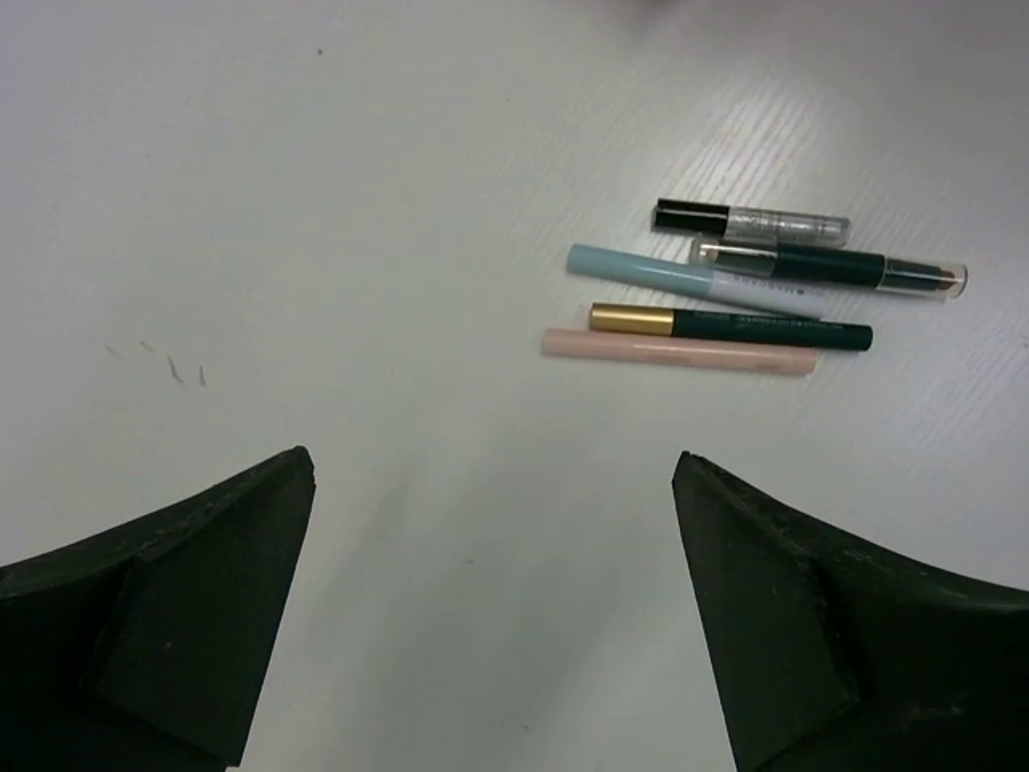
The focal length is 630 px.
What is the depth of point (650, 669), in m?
0.322
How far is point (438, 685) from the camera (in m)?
0.337
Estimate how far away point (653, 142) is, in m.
0.310
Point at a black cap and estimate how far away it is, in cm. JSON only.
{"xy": [672, 216], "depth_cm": 30.2}
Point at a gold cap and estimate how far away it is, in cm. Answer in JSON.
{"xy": [640, 320], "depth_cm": 30.5}
